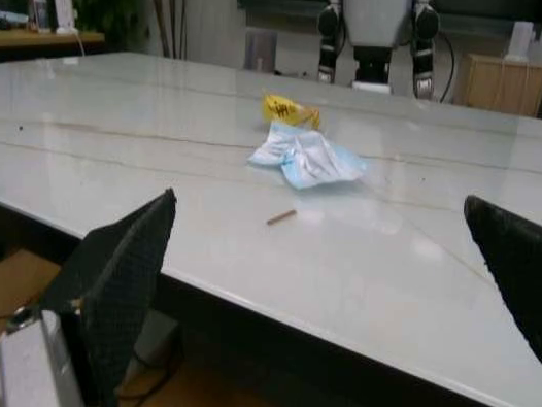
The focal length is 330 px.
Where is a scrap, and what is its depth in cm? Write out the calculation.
Pixel: (286, 108)
Endpoints: (262, 106), (319, 116)
Size in the image = √((319 - 262)² + (116 - 106)²) = 58 px
Physical size ≈ 8.7 cm
Distance = focal length · physical size / size in the image = 330 · 8.7 / 58 = 49.5 cm
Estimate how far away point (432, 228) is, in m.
0.310
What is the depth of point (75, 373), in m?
0.071
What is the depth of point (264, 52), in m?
2.047
